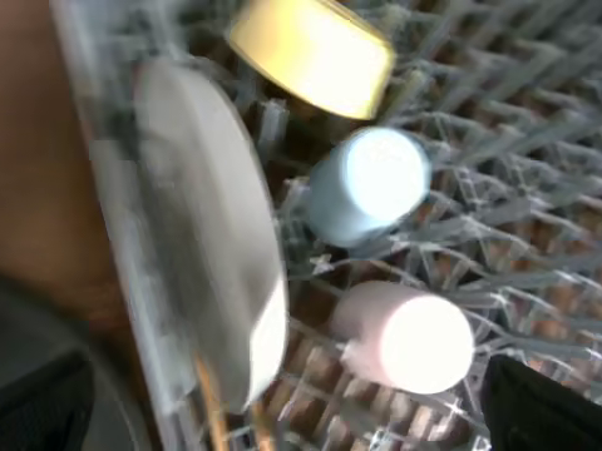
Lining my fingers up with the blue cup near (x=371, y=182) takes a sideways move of 5.1 cm right.
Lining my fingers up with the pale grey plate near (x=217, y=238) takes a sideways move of 2.7 cm left.
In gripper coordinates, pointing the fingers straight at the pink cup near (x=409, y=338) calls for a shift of 7.0 cm right and 8.6 cm down.
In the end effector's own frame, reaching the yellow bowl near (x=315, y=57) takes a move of 1.7 cm right, 6.1 cm up and 19.9 cm forward.
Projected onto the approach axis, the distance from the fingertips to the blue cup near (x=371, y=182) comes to 16.2 cm.
